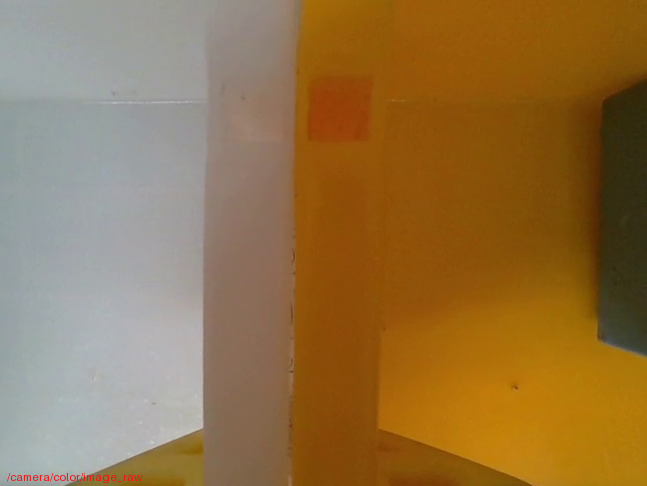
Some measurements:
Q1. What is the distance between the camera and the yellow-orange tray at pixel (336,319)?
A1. Estimated at 5.2 centimeters.

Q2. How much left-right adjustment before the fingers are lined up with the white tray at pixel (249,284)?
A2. Maybe 0.5 centimeters left.

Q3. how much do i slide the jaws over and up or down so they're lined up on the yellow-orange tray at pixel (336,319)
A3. 0.5 centimeters right and 4.5 centimeters up in the gripper's frame.

